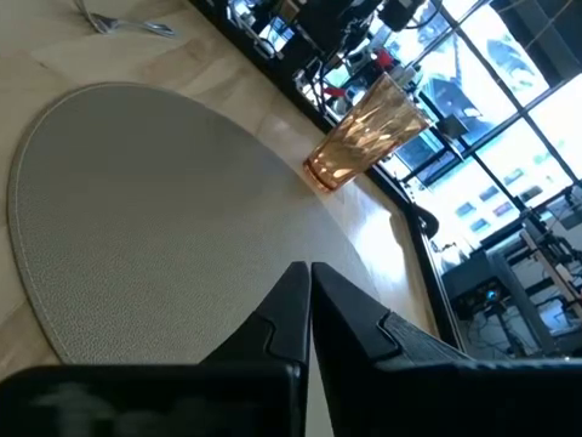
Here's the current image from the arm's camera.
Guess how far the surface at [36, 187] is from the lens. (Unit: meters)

0.220 meters

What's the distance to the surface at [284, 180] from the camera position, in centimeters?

47.8 centimeters

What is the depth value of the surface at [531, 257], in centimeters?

352.1 centimeters

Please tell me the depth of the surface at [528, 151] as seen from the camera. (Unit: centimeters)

400.1 centimeters

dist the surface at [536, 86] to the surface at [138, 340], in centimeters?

453.6 centimeters

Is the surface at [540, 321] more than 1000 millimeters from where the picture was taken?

Yep

